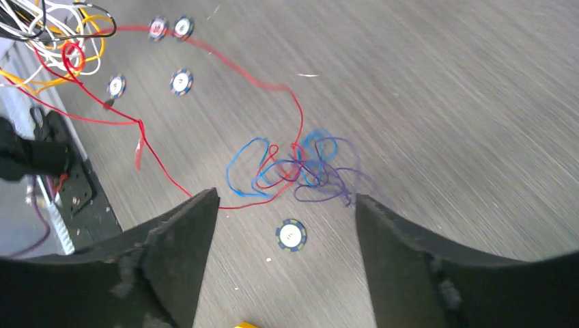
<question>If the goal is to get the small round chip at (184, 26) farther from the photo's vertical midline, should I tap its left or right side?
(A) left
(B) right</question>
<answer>B</answer>
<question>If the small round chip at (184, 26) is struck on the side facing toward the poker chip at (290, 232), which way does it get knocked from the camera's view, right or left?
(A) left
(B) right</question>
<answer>A</answer>
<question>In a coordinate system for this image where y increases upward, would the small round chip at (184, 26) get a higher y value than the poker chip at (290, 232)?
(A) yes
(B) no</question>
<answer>A</answer>
